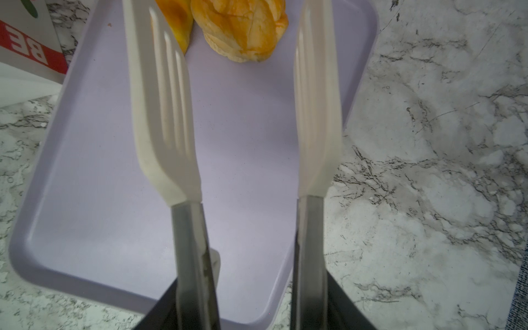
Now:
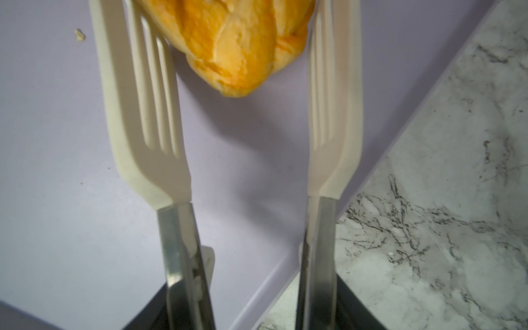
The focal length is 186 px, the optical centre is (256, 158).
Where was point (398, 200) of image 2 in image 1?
[364, 161]
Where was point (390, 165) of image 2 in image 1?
[351, 140]
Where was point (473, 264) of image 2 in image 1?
[432, 191]
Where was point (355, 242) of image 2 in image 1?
[344, 196]
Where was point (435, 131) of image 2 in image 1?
[372, 111]
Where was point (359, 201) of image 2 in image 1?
[338, 168]
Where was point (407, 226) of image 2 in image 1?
[375, 176]
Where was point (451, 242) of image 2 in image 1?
[410, 179]
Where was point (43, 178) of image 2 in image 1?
[147, 203]
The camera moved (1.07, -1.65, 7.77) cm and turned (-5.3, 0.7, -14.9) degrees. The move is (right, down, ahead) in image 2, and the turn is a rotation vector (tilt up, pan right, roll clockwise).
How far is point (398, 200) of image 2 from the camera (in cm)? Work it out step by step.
Same point in image 1: (364, 161)
Lens distortion: small
Corrected for the turn = (364, 161) rotated by (5.3, -0.7, 14.9) degrees = (358, 171)
Disparity in x = 358 - 398 = -40 px
Pixels from centre = 358 - 256 = 102 px
Depth = (focal length * move right - pixels from centre * move ahead) / disparity = (186 * 1.07 - 102 * 7.77) / (-40) = (199.02 - 792.54) / (-40) = -593.52 / (-40) = 14.8 cm
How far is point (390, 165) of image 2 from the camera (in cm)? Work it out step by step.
Same point in image 1: (351, 140)
Lens distortion: small
Corrected for the turn = (351, 140) rotated by (5.3, -0.7, 14.9) degrees = (352, 148)
Disparity in x = 352 - 390 = -38 px
Pixels from centre = 352 - 256 = 96 px
Depth = (focal length * move right - pixels from centre * move ahead) / disparity = (186 * 1.07 - 96 * 7.77) / (-38) = (199.02 - 745.92) / (-38) = -546.9 / (-38) = 14.4 cm
